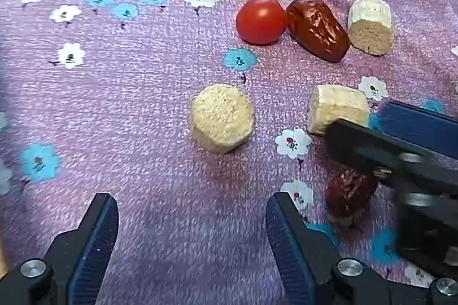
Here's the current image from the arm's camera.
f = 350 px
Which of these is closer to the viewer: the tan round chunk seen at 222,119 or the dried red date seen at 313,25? The tan round chunk
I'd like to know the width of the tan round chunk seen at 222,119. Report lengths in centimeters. ~3.1 cm
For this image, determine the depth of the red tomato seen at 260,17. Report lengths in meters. ~0.203 m
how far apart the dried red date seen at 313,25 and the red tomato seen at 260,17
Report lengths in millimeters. ~35 mm
